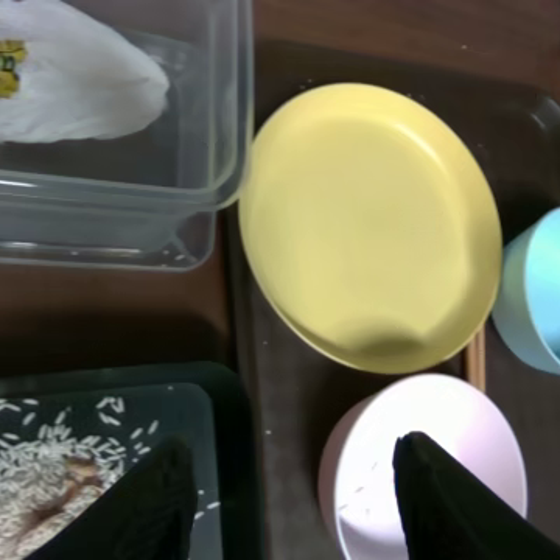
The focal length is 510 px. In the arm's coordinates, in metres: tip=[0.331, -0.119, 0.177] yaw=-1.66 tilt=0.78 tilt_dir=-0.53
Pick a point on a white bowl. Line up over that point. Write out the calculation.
White bowl: at (430, 403)
Spot straight below the gripper: (147, 421)
Gap right in the picture ≈ 0.149 m
Gap up in the picture ≈ 0.011 m
Picture right, in the arm's axes = (cos(yaw), sin(yaw)) = (cos(-1.66), sin(-1.66)) = (-0.089, -0.996)
Picture up, in the arm's axes = (-sin(yaw), cos(yaw)) = (0.996, -0.089)
Move = gap right * picture right + gap up * picture up = 0.149 * (-0.089, -0.996) + 0.011 * (0.996, -0.089) = (-0.002, -0.149) m
Target = tip + move = (0.331, -0.119) + (-0.002, -0.149) = (0.329, -0.268) m
Distance to move = sqrt((-0.002)^2 + (-0.149)^2) = 0.149 m
Lined up to begin with (within 0.02 m)? 0.149 >= 0.02, so no
